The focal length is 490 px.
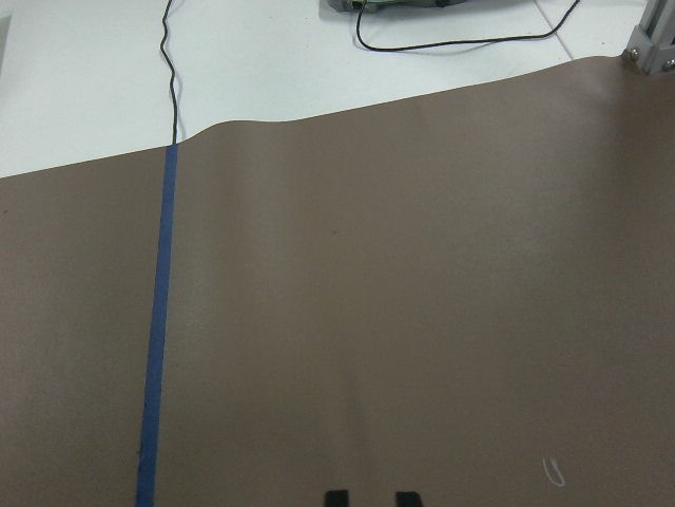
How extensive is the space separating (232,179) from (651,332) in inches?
11.33

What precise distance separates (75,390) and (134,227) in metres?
0.120

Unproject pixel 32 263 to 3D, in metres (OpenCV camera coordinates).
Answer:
(-0.220, 0.005, 0.352)

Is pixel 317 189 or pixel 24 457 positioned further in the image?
pixel 317 189

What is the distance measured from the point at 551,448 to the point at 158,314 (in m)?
0.239

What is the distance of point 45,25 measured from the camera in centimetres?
73.9

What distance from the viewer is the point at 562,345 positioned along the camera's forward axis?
0.270m

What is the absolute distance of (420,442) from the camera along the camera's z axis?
0.253 meters

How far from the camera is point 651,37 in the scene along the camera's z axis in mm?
348

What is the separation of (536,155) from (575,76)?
3.39 inches

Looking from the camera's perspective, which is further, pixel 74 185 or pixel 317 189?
pixel 74 185

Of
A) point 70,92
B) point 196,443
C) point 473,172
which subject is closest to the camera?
point 196,443

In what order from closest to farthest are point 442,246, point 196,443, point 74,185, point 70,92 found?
point 196,443 → point 442,246 → point 74,185 → point 70,92

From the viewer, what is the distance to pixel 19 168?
57.2 centimetres

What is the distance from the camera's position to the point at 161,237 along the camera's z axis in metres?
0.349

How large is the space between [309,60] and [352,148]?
0.290 meters

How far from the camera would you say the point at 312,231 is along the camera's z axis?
33.4 cm

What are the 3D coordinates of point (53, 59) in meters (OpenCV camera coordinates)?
(-0.401, -0.277, 0.687)

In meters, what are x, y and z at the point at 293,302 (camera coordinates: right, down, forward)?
(-0.028, 0.029, 0.307)

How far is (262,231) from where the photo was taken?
1.114ft

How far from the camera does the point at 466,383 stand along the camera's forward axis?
0.872ft

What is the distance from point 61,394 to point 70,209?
0.149m

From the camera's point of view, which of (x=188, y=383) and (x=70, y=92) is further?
(x=70, y=92)
